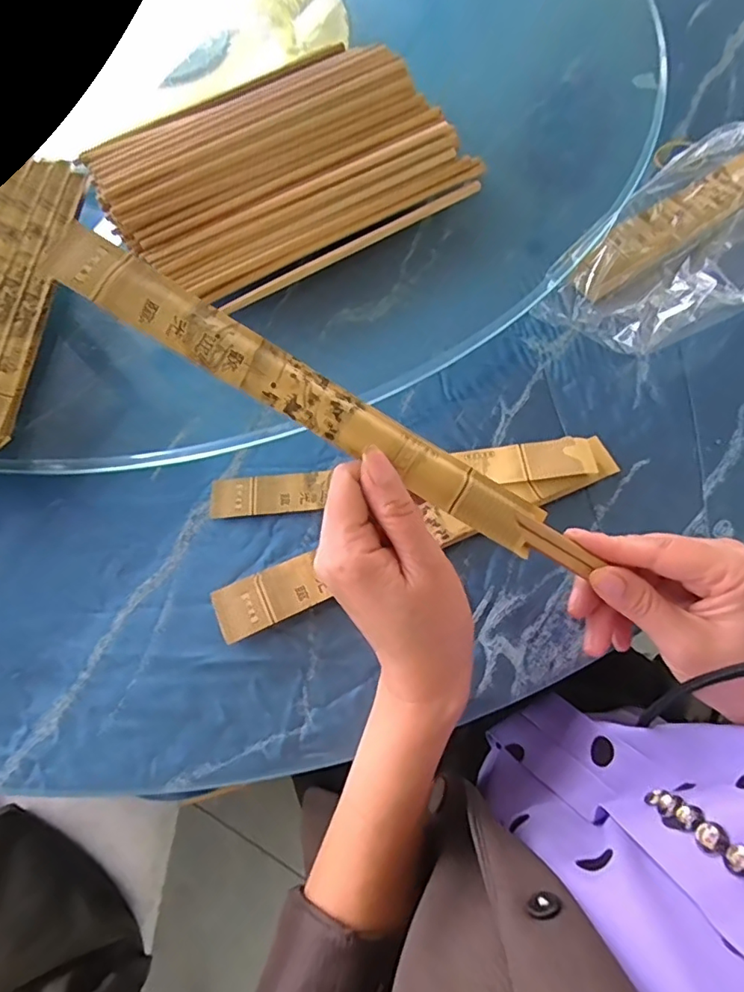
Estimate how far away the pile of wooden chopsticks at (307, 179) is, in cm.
43.6
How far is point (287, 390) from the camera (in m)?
0.252
